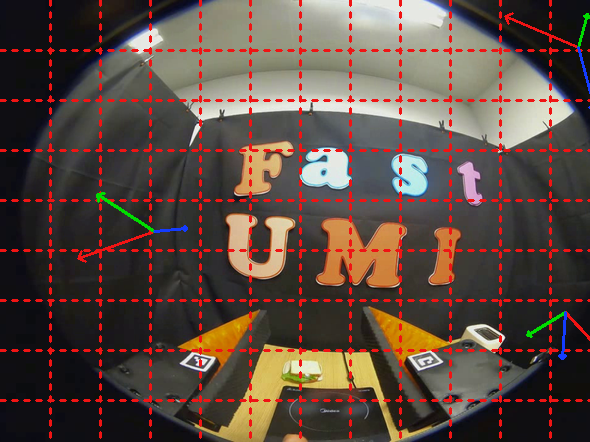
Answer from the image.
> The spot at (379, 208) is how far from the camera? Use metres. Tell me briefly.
Roughly 0.724 m from the viewpoint.
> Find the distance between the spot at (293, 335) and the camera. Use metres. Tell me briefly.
Around 0.736 m.
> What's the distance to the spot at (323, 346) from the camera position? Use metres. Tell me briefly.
Maybe 0.716 m.
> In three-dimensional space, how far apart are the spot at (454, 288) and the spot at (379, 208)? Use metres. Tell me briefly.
0.587 m or so.
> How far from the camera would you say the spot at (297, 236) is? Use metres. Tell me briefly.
About 0.765 m from the camera.
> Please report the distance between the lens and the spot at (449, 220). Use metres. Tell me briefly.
About 0.679 m.
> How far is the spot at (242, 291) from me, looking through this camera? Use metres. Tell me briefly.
0.782 m.
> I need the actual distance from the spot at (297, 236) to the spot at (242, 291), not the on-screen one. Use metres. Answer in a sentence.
I'd say 0.371 m.
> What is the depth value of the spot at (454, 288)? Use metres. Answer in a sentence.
The depth is 0.636 m.
